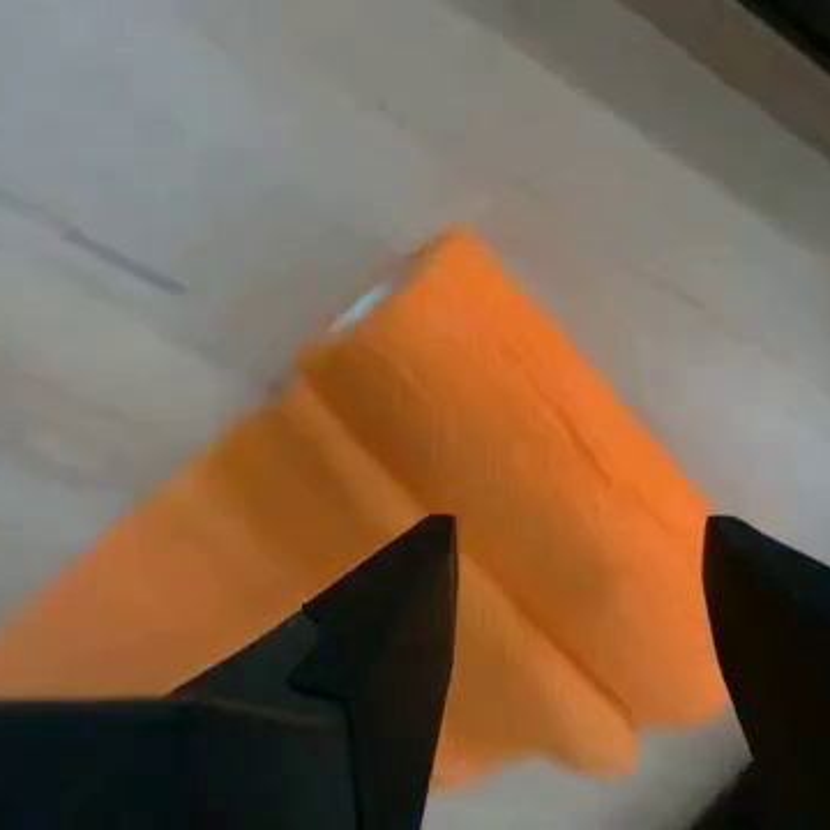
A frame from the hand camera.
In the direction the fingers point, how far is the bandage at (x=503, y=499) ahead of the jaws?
2.2 centimetres.
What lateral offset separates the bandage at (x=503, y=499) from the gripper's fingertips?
Left 1.2 centimetres.
